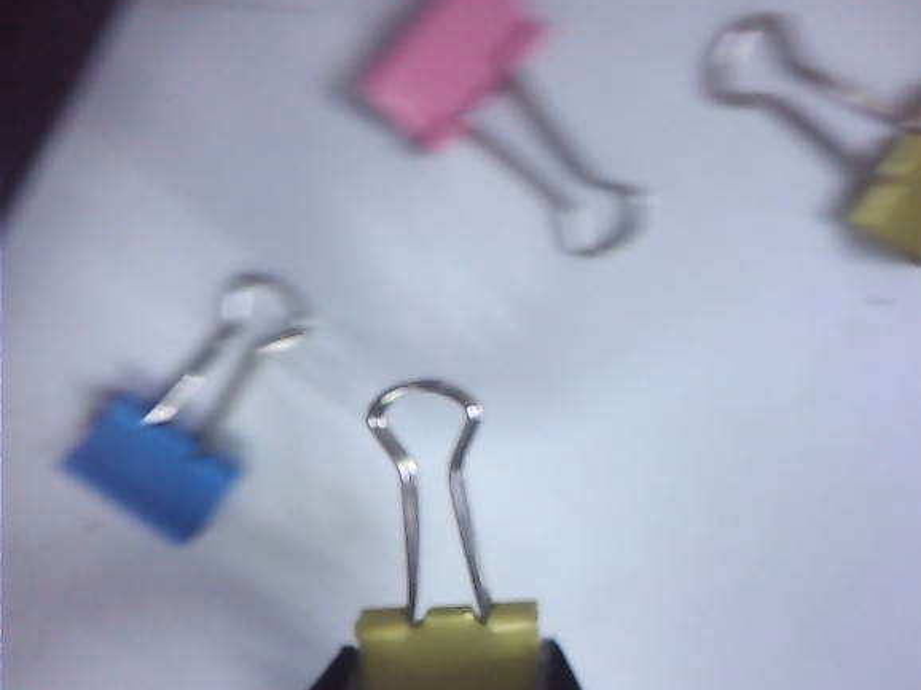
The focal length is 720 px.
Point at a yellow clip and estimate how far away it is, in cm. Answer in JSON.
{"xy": [448, 673], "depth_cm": 9.8}
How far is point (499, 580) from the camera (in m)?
0.14
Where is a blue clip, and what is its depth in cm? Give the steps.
Pixel: (153, 466)
Opposite edges: (124, 509), (278, 280)
Apparent size = sqrt((278 - 124)^2 + (509 - 280)^2) = 276 px
Real size ≈ 4.8 cm
Depth = focal length * real size / apparent size = 720 * 4.8 / 276 = 12.5 cm
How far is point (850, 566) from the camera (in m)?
0.14
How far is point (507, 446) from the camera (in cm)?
13.2
